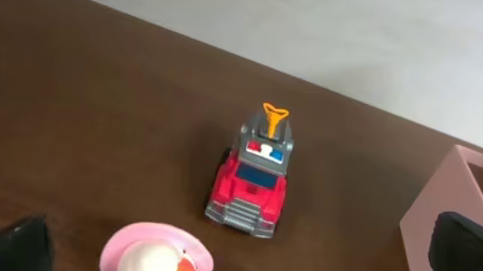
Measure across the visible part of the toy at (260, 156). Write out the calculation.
True span: about 10.7 cm
Edges: (236, 228), (277, 109)
Span in pixels = sqrt((277 - 236)^2 + (228 - 109)^2) = 126 px
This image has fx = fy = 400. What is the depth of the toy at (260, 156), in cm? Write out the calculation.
Depth = focal length * true span / span in pixels = 400 * 10.7 / 126 = 34.0 cm
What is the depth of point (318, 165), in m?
0.448
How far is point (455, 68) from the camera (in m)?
0.584
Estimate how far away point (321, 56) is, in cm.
61.5
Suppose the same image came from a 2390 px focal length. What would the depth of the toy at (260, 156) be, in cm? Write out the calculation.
Depth = focal length * true span / span in pixels = 2390 * 10.7 / 126 = 203.0 cm
